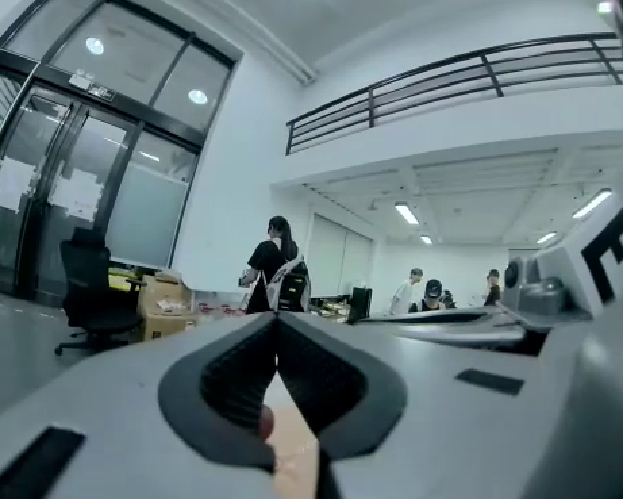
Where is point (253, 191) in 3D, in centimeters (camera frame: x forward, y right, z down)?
(293.5, -88.3, -88.6)

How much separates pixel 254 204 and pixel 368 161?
1772mm

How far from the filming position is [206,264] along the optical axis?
247.7cm

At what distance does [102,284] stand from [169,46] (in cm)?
345.1

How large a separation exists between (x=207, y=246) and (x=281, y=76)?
3533mm

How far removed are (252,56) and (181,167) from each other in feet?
8.021

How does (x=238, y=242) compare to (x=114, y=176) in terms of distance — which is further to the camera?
(x=238, y=242)

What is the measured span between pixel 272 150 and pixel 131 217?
239.3cm

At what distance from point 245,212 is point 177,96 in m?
2.051

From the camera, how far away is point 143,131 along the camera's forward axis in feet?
5.838

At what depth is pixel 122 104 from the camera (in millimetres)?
1406

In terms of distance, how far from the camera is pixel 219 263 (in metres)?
2.633

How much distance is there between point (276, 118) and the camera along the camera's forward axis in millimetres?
3112

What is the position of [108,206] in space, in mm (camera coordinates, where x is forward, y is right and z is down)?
(1608, -2302, -409)

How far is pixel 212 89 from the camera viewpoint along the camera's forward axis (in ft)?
7.824

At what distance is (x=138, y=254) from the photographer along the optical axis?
2012 mm

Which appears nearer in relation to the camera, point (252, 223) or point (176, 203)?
point (176, 203)

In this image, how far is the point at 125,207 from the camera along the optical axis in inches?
70.80

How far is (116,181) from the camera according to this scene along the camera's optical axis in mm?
1628

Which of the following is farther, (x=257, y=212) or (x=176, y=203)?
(x=257, y=212)

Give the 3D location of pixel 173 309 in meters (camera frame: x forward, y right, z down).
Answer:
(1.721, -1.316, 0.635)
